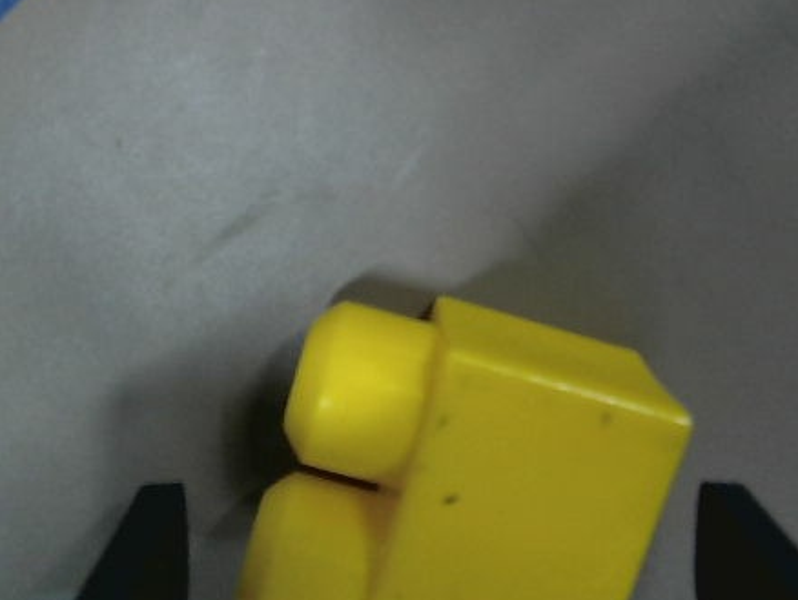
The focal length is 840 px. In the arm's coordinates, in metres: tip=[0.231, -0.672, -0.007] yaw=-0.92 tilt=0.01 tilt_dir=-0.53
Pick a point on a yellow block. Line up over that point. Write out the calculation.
Yellow block: at (505, 449)
Spot straight below the gripper: (447, 496)
Offset right in the image ~ 0.007 m
Offset up in the image ~ 0.025 m
Image right, in the arm's axes = (cos(yaw), sin(yaw)) = (cos(-0.92), sin(-0.92)) = (0.606, -0.796)
Image up, in the arm's axes = (-sin(yaw), cos(yaw)) = (0.796, 0.606)
Move = offset right * image right + offset up * image up = 0.007 * (0.606, -0.796) + 0.025 * (0.796, 0.606) = (0.024, 0.010) m
New position = tip + move = (0.231, -0.672) + (0.024, 0.010) = (0.255, -0.662) m
Length of the move = sqrt(0.024**2 + 0.010**2) = 0.026 m
Lined up to begin with (within 0.02 m)? 0.026 >= 0.02, so no
